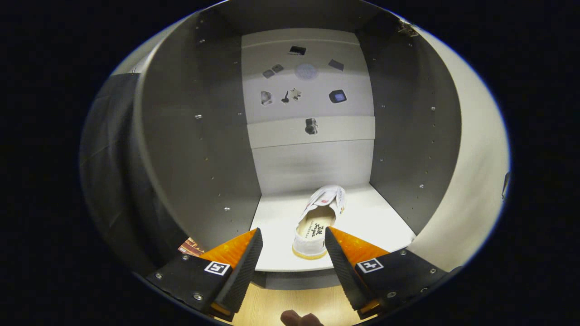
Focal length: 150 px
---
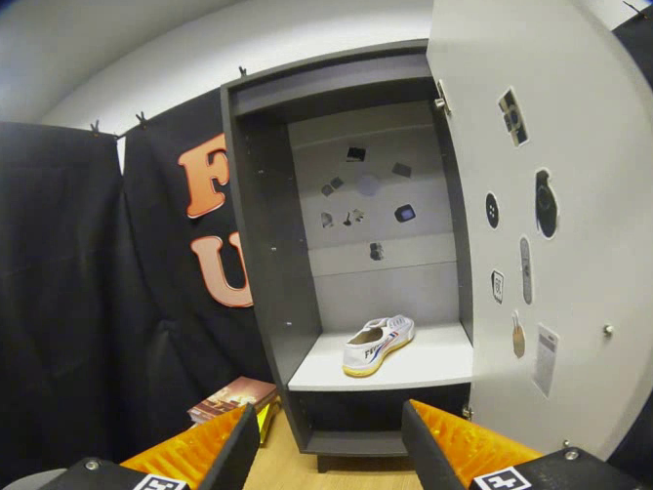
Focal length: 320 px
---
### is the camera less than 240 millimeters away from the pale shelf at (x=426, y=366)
No.

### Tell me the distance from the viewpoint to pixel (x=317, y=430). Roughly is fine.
~612 millimeters.

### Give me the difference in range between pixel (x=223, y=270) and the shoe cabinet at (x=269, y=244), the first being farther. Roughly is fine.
~485 millimeters.

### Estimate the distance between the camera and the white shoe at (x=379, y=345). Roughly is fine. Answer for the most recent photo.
~556 millimeters.

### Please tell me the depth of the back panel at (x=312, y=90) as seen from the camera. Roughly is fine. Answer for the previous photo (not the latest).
~327 millimeters.

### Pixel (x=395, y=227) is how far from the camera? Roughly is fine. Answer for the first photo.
~240 millimeters.

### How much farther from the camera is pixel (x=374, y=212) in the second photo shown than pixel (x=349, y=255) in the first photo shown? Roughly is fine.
661 millimeters.

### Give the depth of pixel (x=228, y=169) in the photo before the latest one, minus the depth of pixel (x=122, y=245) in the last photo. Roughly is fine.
-852 millimeters.

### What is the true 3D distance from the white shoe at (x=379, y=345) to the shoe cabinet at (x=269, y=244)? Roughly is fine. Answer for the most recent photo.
~295 millimeters.

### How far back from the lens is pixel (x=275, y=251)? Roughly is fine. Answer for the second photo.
~604 millimeters.

